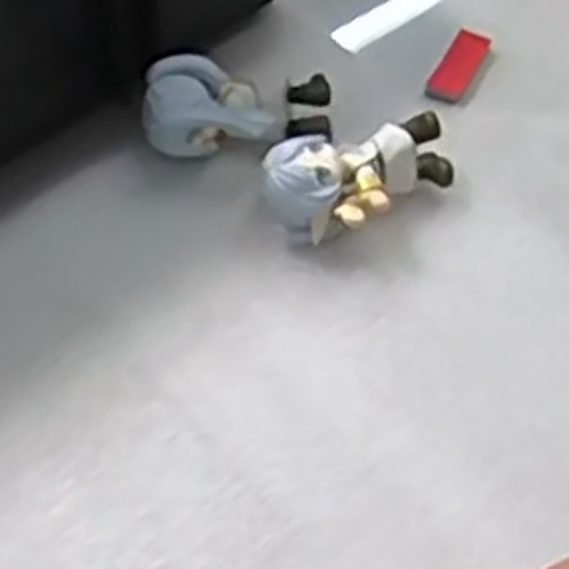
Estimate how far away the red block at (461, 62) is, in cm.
45.6
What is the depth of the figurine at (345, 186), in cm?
39.5
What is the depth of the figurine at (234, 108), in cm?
41.2
